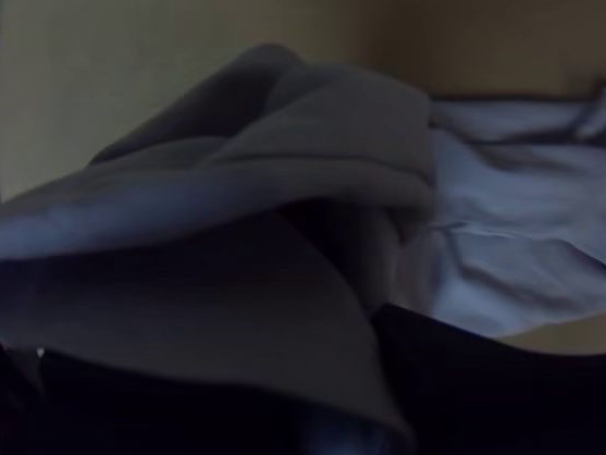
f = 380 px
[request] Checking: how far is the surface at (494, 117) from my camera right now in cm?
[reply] 24.0
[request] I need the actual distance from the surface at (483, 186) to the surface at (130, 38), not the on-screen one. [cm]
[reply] 29.6
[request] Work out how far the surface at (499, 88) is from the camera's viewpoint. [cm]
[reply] 24.6
